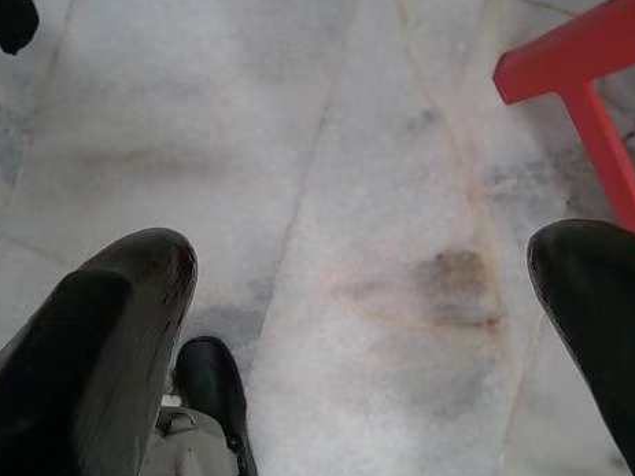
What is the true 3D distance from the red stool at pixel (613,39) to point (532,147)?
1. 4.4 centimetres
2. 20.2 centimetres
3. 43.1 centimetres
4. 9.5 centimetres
2. 20.2 centimetres
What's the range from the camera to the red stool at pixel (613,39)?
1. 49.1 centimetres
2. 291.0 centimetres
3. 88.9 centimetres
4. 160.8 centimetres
1. 49.1 centimetres
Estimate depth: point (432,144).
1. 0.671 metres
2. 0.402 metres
1. 0.671 metres
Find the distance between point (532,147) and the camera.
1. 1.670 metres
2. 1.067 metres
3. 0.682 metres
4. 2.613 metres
3. 0.682 metres
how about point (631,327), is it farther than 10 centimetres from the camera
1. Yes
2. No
2. No
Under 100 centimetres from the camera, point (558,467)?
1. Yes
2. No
1. Yes
